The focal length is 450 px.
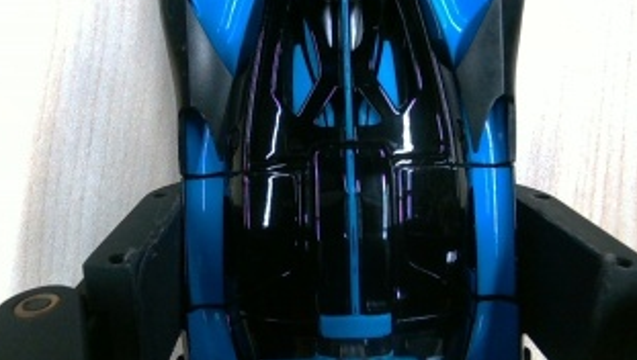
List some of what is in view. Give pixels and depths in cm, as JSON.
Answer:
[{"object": "blue toy car", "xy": [347, 140], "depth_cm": 6.7}]

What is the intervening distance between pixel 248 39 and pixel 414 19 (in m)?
0.027

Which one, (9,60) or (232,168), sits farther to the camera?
(9,60)

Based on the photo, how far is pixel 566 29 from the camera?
0.349 ft

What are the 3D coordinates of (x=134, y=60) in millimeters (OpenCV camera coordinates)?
(-44, -29, 105)

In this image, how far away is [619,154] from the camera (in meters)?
0.107

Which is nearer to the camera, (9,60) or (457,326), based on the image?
(457,326)

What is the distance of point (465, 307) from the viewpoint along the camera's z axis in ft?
0.243

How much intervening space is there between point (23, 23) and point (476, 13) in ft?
0.334

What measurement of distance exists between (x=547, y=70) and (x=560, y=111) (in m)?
0.010

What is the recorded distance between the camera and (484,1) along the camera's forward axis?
71mm

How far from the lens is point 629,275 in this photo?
6.0cm

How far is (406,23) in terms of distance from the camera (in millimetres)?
71

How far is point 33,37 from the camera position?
104mm

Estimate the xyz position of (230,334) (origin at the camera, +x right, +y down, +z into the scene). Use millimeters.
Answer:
(-15, 26, 75)

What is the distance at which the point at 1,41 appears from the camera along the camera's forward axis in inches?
4.09

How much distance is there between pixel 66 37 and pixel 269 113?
6.7 cm
